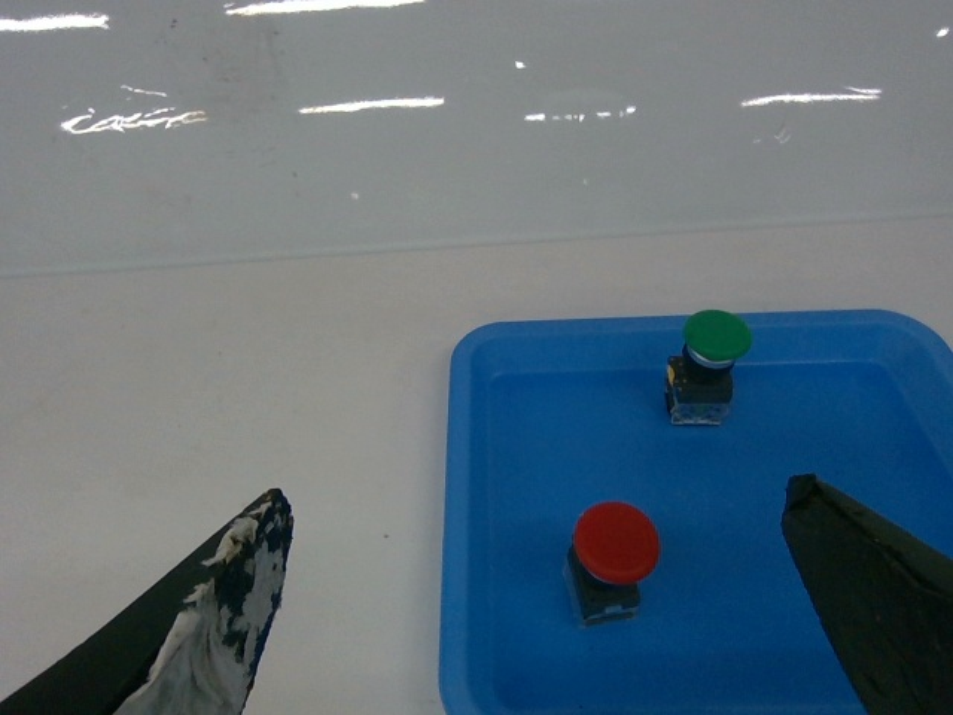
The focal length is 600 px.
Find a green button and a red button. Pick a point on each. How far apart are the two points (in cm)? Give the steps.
Green button: pixel (716, 334), depth ≈ 34.1 cm
Red button: pixel (617, 547), depth ≈ 26.4 cm
Offset across the image ≈ 12.3 cm
Depth offset = 34.1 - 26.4 = 7.7 cm
Total distance = √(offset across the image² + depth offset²) = √(12.3² + 7.7²) = 14.5 cm
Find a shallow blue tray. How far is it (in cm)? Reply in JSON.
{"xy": [560, 428], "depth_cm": 39.4}
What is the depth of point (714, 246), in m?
0.516
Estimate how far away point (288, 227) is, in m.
0.528
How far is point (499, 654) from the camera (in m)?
0.305
